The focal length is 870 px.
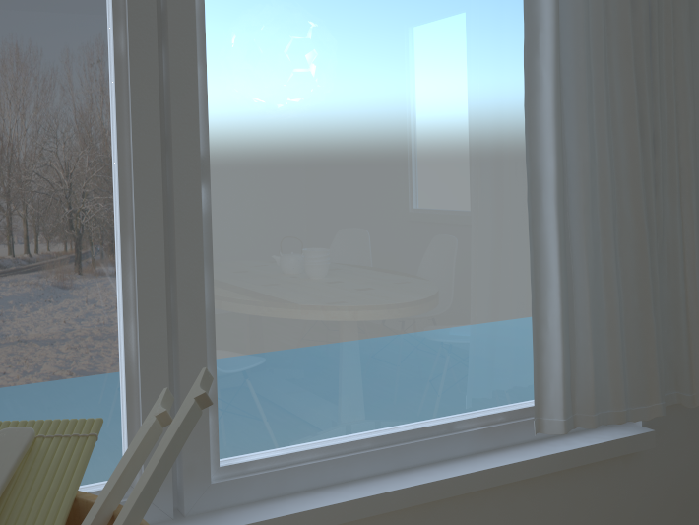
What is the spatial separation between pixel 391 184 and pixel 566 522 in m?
1.06

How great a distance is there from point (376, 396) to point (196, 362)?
51 cm

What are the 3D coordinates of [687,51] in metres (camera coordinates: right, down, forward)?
(0.97, -0.60, 2.45)

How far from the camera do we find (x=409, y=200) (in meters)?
2.26

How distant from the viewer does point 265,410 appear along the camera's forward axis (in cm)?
211

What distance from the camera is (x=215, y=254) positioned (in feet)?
6.63

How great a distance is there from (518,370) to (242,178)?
3.21 feet

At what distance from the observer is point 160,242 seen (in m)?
1.92

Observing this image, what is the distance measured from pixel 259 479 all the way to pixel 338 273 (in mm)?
520

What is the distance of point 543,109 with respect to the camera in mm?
2263

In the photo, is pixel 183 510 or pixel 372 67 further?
pixel 372 67

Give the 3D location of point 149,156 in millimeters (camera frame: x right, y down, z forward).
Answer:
(-439, -233, 1894)

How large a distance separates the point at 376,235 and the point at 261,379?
0.46 m

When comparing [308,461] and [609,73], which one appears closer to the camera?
[308,461]

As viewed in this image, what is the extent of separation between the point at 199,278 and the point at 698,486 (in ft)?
5.59

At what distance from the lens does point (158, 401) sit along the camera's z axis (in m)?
0.71

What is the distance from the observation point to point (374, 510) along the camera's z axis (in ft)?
6.93

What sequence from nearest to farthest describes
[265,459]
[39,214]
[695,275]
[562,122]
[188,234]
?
[39,214], [188,234], [265,459], [562,122], [695,275]

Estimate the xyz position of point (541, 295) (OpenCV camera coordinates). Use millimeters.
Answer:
(505, 84, 2307)

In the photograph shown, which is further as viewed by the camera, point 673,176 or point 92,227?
point 673,176

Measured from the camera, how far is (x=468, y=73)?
231 cm

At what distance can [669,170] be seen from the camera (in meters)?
2.46

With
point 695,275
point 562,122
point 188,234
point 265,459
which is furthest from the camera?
point 695,275
